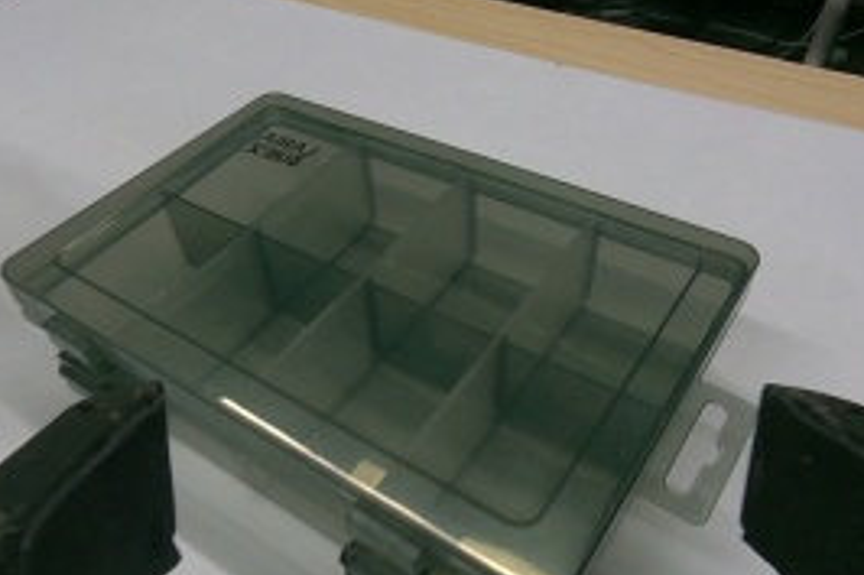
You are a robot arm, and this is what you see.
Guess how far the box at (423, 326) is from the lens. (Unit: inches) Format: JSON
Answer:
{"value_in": 8.6}
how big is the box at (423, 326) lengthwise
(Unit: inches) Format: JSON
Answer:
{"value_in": 8.6}
